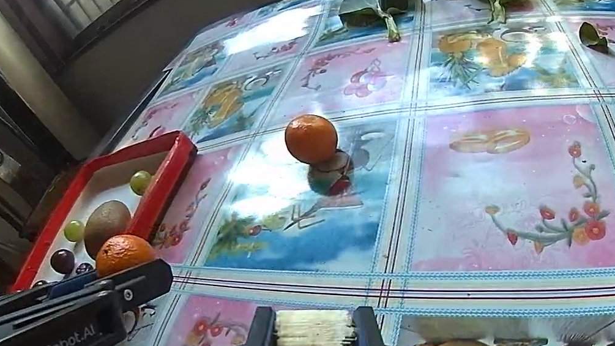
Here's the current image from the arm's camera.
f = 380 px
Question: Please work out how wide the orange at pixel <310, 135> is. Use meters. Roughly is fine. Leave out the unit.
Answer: 0.04

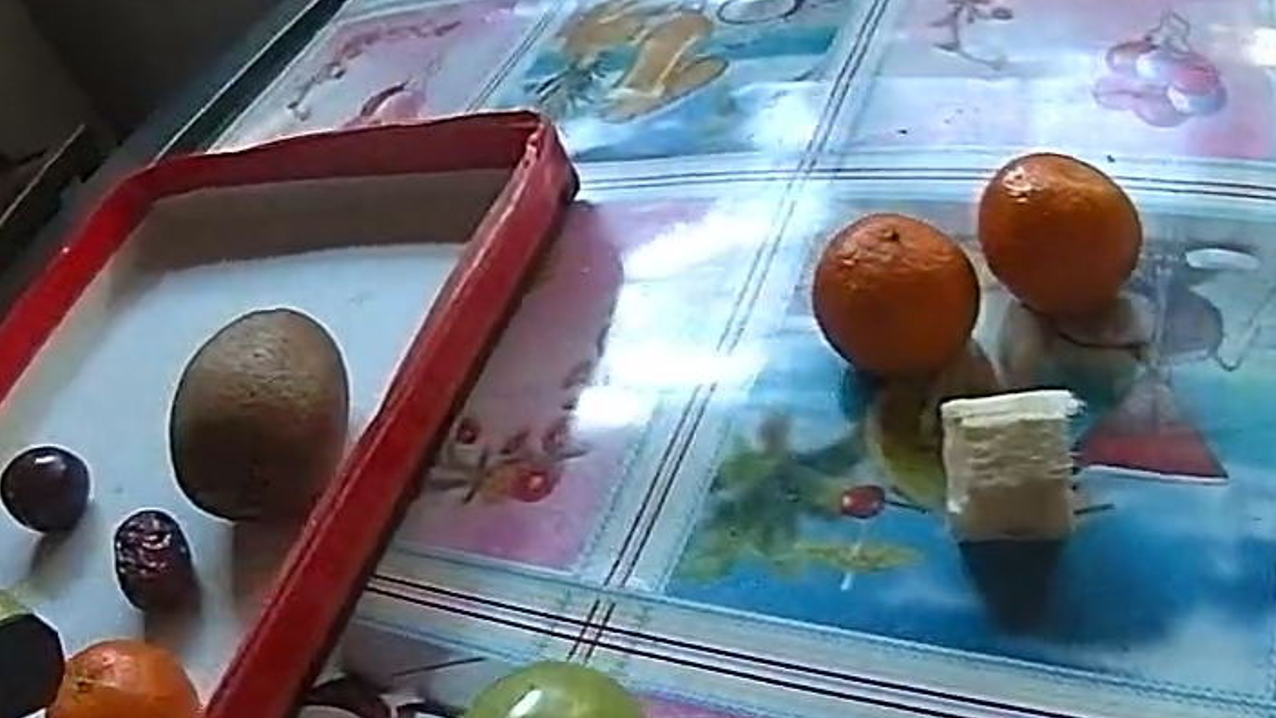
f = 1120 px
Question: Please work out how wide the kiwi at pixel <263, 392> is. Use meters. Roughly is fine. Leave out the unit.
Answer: 0.04

